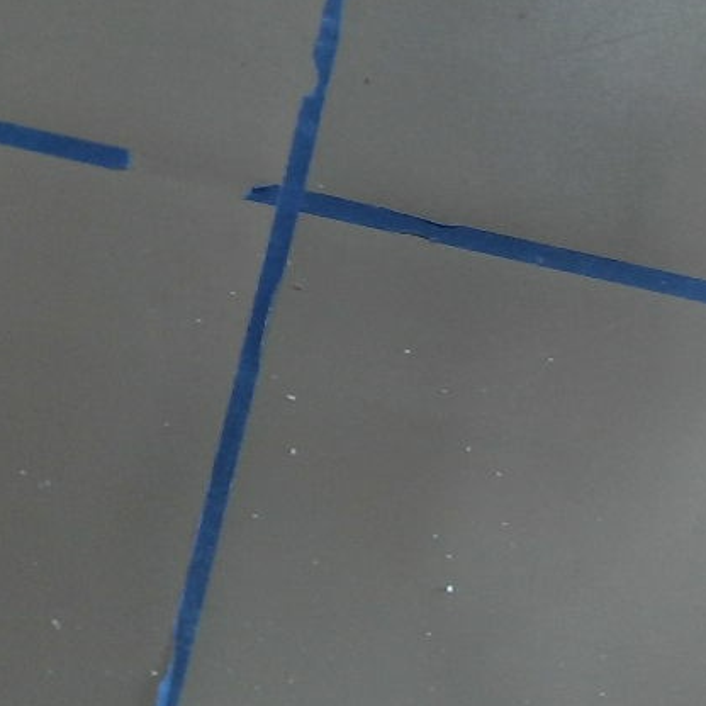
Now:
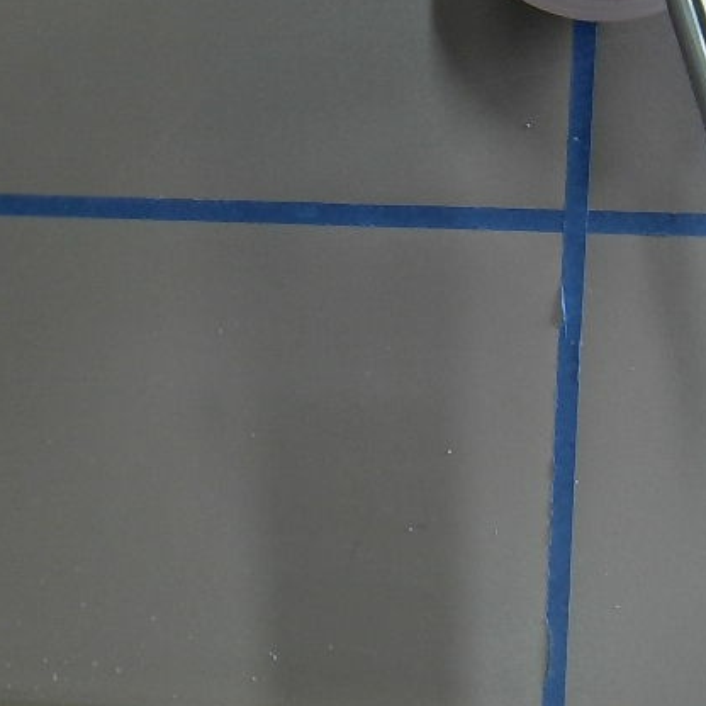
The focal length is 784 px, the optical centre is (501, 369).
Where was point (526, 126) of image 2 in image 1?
out of view
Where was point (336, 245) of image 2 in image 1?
out of view
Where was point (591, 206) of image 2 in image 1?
out of view
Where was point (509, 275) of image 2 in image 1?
out of view
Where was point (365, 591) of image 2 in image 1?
out of view
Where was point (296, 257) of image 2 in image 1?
out of view
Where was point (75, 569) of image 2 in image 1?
[601, 656]
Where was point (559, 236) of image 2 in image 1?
out of view
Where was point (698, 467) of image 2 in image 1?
out of view
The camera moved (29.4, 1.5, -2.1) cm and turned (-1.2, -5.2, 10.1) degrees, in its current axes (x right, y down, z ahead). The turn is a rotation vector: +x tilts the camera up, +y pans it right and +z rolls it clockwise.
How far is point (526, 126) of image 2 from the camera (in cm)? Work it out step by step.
In image 1: out of view, so can't triangulate
Depth ≈ 34.6 cm
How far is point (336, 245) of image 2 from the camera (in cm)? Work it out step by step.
In image 1: out of view, so can't triangulate
Depth ≈ 35.2 cm
